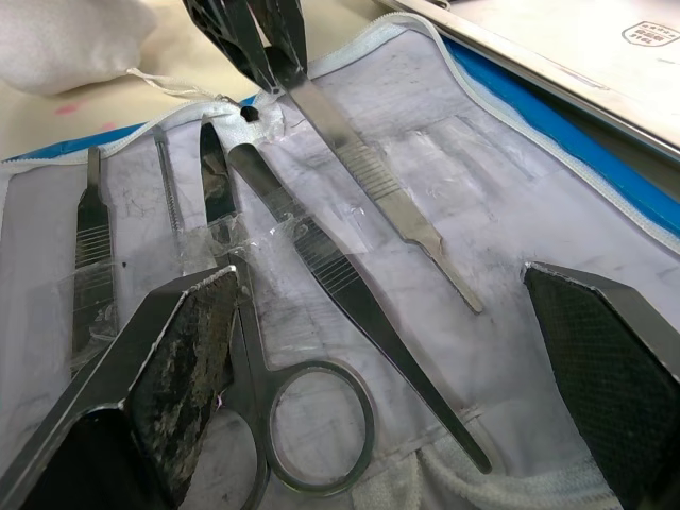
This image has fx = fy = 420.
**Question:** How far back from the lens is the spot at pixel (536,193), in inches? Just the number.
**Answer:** 5

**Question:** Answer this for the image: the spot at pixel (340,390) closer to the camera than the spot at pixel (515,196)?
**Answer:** Yep.

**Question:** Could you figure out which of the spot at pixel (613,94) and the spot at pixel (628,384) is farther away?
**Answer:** spot at pixel (613,94)

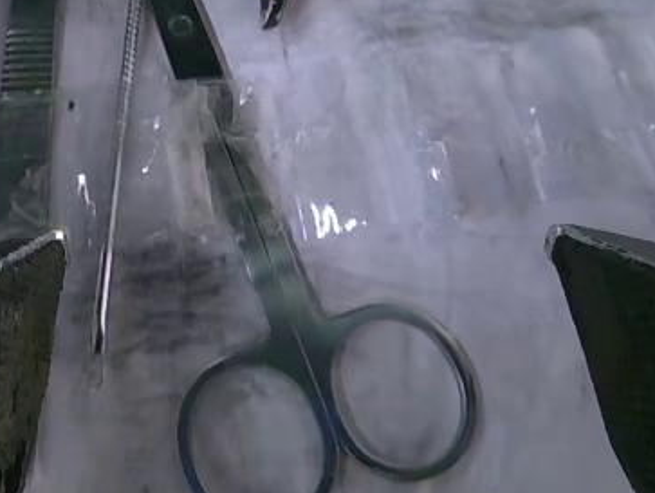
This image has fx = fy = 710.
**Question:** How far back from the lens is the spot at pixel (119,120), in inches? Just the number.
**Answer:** 5

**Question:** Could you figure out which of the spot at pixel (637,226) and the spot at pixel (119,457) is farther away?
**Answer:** spot at pixel (637,226)

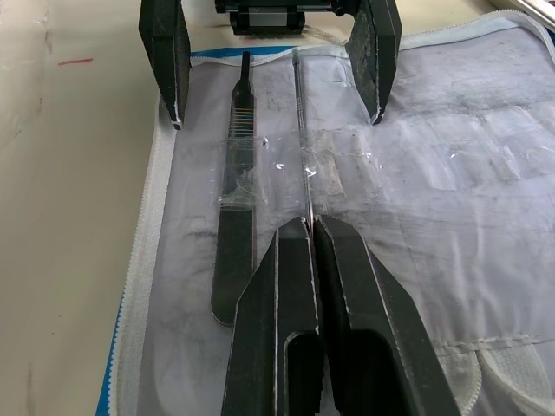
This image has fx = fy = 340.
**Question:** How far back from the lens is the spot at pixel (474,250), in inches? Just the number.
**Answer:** 4

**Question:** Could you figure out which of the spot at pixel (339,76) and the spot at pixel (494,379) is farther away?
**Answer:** spot at pixel (339,76)

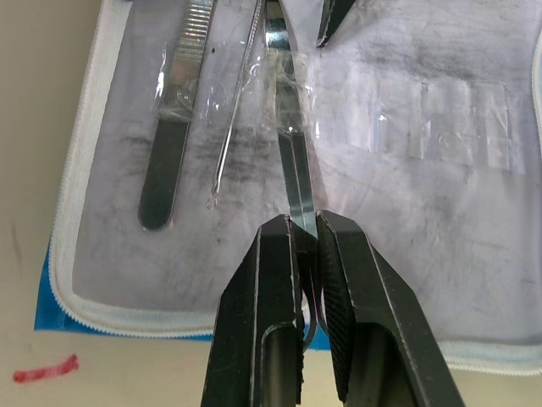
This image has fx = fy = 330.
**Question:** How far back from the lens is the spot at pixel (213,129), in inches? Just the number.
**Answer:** 5

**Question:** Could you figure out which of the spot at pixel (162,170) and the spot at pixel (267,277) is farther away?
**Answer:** spot at pixel (162,170)

